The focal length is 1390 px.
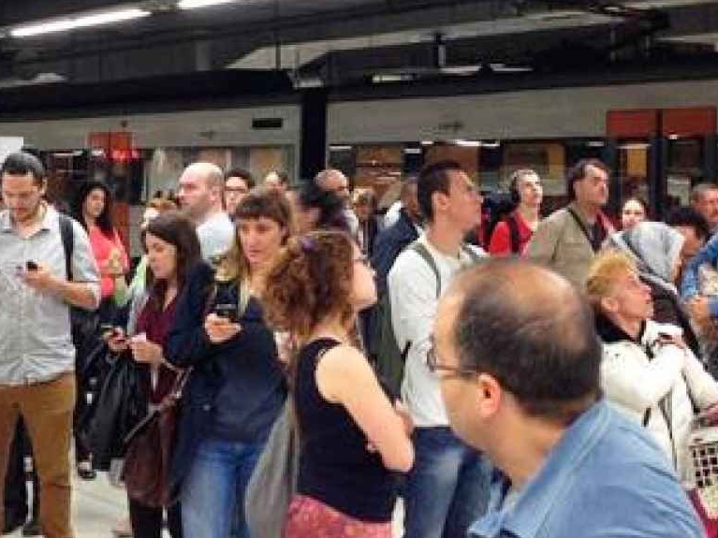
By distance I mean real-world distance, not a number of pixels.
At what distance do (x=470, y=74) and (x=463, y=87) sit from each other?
211 mm

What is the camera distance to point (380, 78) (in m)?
14.3

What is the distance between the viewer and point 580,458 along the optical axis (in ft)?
5.47

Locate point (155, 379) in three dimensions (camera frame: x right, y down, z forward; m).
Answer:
(-0.66, 0.36, 4.53)

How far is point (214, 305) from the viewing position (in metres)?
4.24

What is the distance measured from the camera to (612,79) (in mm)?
11130

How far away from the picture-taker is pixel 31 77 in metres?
26.0

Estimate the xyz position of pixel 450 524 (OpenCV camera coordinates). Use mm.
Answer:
(293, 815, 4499)

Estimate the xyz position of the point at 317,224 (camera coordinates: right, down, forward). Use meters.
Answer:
(-0.15, -0.17, 5.15)

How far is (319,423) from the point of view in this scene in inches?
130

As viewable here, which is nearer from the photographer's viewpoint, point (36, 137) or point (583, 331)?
point (583, 331)

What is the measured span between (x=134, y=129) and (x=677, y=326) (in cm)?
1270

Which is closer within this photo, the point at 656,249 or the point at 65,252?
the point at 65,252

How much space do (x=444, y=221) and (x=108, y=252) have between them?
10.4 ft

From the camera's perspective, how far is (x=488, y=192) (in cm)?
1167

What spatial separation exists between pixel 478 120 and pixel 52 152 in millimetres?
7671

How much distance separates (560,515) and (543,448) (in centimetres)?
13

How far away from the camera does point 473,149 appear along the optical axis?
1243 centimetres

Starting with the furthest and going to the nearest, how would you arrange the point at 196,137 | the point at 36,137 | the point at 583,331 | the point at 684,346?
1. the point at 36,137
2. the point at 196,137
3. the point at 684,346
4. the point at 583,331

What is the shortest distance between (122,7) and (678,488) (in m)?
9.83

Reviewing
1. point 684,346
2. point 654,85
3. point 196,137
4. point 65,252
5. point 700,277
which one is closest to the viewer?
point 684,346

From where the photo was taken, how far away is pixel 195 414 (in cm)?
412

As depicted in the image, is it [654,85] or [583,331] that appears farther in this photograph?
[654,85]
